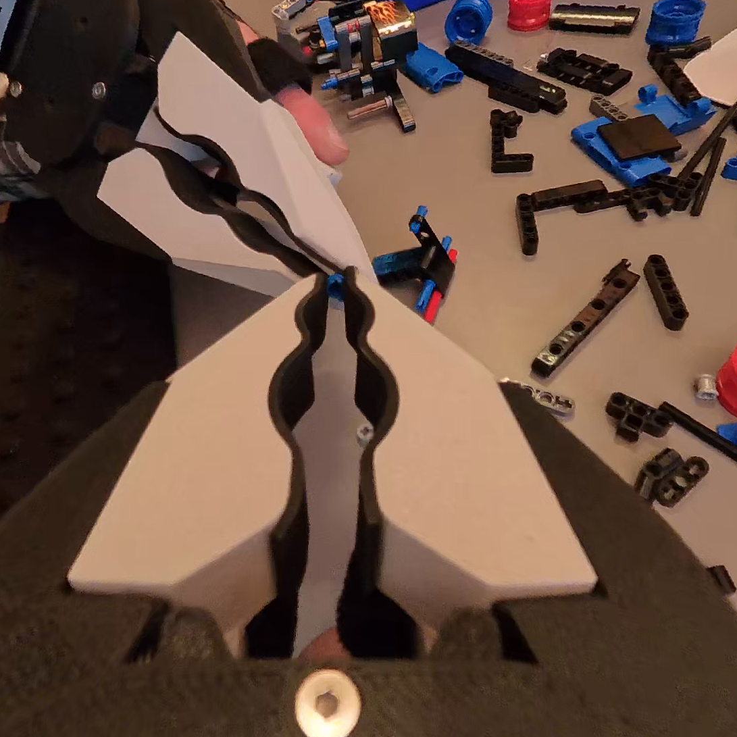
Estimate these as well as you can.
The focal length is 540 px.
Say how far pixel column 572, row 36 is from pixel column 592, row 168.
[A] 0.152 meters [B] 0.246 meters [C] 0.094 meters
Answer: [A]
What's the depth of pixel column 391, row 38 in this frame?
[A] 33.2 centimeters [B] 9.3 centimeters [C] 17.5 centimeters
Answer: [A]
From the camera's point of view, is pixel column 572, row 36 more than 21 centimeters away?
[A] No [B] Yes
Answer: [B]
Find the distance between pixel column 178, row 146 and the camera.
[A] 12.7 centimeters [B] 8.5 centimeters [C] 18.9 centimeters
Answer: [C]
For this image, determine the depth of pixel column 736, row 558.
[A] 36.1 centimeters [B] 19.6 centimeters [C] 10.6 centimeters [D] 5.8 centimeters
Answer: [B]
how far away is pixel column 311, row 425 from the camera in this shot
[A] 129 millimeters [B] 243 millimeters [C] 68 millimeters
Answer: [B]
